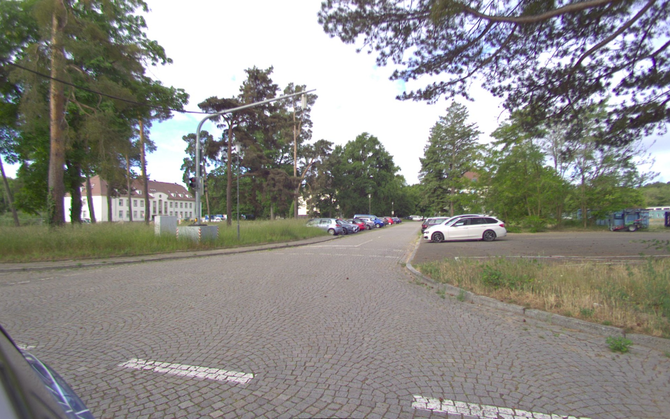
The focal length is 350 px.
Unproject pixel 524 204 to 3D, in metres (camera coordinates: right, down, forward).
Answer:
(15.71, -0.34, 28.06)

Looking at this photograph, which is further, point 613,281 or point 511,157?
point 511,157

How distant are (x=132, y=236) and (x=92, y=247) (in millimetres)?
1780

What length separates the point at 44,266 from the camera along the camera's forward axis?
39.4 feet

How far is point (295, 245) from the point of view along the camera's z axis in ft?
66.4

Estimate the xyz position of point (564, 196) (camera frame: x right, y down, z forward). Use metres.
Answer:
(16.96, -0.81, 25.12)

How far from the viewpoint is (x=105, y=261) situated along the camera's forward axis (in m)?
13.5

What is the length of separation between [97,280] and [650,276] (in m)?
12.5

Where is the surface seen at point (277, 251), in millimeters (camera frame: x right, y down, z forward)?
(-2533, 2077, 17038)

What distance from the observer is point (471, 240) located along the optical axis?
19834 millimetres

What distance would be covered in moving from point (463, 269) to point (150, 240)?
1363 cm

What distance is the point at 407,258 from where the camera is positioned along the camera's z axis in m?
14.1

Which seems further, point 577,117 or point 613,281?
point 577,117

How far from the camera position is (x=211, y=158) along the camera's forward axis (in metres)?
35.3

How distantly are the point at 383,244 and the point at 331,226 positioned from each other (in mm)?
9473

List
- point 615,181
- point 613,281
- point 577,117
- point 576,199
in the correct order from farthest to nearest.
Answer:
point 576,199
point 615,181
point 577,117
point 613,281

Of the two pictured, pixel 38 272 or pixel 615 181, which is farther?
pixel 615 181

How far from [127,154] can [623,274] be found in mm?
17817

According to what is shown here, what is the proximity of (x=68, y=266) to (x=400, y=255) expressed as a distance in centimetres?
1237

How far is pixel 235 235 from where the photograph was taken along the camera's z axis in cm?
1864

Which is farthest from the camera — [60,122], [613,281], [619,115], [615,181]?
[615,181]

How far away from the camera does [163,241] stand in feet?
52.4

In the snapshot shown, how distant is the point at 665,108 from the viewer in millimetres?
11393
